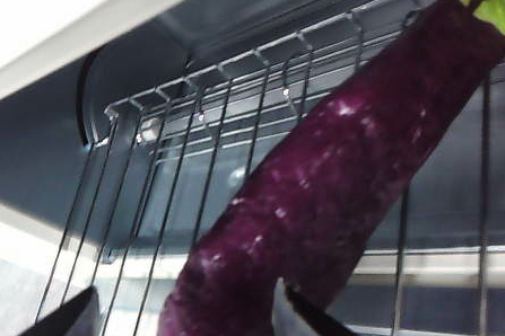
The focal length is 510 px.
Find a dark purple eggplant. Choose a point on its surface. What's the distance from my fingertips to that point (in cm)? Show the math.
Where the fingertips would meet: at (190, 298), depth ≈ 13.4 cm
Dark purple eggplant: at (306, 224), depth ≈ 13.6 cm
Forward = object depth - fingertip depth = 13.6 - 13.4 = 0.2 cm
Right of the fingertips ≈ 3.1 cm
Down from the fingertips ≈ -1.9 cm
Total distance = √(forward² + right² + down²) = √(0.2² + 3.1² + (-1.9)²) = 3.6 cm
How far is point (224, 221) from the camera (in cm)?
14.2
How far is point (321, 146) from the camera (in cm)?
14.1
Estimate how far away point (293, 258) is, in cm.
13.6
